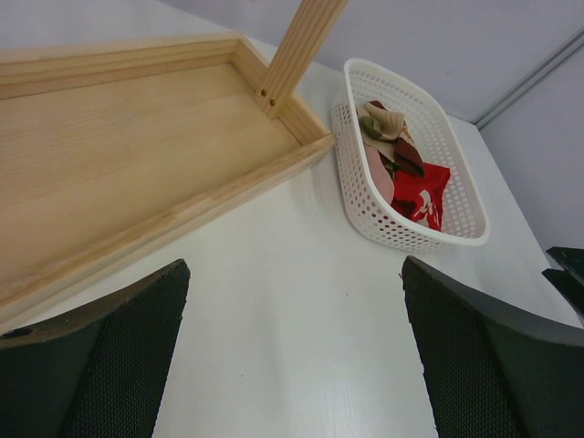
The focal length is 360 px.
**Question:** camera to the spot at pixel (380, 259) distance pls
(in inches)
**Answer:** 20.4 inches

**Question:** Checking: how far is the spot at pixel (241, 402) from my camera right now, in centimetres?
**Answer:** 33.2 centimetres

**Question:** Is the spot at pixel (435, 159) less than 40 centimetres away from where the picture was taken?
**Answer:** no

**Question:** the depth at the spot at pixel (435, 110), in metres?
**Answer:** 0.686 metres

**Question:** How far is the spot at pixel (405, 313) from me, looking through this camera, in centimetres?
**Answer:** 48.9 centimetres

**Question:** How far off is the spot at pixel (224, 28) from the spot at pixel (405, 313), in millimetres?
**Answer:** 568 millimetres

